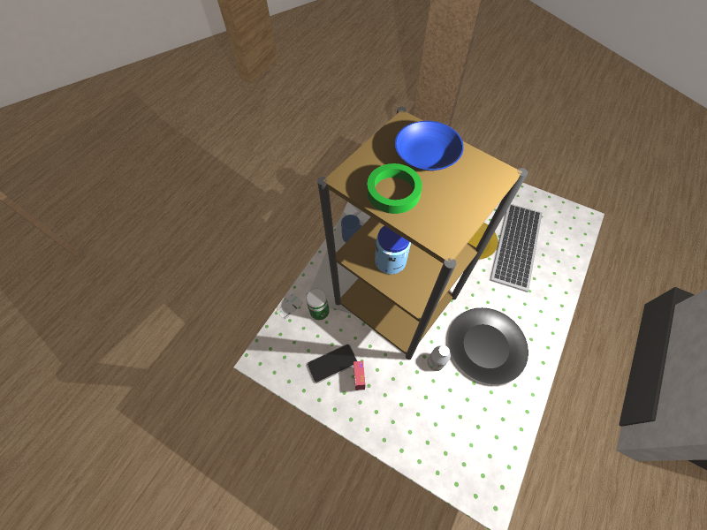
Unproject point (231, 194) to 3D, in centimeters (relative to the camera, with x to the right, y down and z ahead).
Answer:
(-88.8, -51.4, 271.2)

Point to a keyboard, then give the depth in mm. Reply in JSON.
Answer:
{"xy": [517, 247], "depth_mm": 1359}

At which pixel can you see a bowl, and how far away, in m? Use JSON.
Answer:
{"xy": [429, 145], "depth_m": 0.773}

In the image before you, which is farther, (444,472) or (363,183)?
(444,472)

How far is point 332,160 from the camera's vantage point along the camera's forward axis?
286.1 centimetres

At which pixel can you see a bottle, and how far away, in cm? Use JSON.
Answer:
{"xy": [438, 358], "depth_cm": 107.3}

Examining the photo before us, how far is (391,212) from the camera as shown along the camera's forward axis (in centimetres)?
69.2

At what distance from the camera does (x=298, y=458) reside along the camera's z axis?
1.882 meters

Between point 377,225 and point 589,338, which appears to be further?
point 589,338

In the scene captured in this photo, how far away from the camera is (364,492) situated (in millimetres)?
1808

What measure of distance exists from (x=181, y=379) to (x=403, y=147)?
191.2 centimetres

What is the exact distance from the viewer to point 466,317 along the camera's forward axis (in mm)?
1232

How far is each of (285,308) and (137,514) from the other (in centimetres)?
141.4

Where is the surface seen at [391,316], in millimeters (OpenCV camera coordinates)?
(128, 172, 1233)

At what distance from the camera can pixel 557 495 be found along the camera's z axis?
5.873 ft

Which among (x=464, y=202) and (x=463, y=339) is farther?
(x=463, y=339)

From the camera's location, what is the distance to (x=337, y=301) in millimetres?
1244

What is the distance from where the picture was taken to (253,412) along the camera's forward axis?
1.992m

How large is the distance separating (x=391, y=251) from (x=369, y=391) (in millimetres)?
499

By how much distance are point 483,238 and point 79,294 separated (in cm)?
250.5
